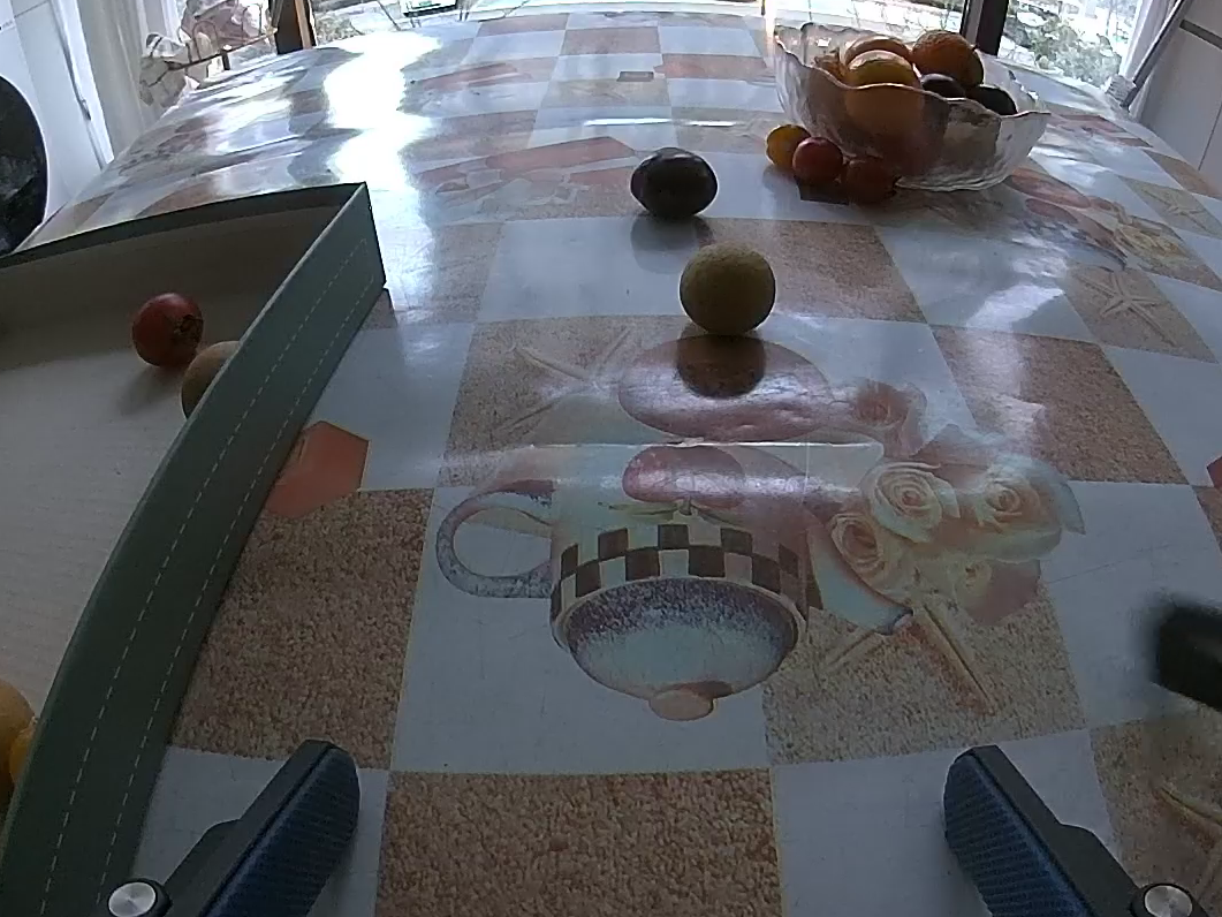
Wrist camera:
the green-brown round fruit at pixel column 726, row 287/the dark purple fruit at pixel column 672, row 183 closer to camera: the green-brown round fruit
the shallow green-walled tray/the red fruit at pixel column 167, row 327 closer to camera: the shallow green-walled tray
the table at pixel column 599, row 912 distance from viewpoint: 10.0 centimeters
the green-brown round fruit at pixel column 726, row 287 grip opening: 2.5 centimeters
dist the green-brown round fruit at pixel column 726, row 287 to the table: 14.4 centimeters
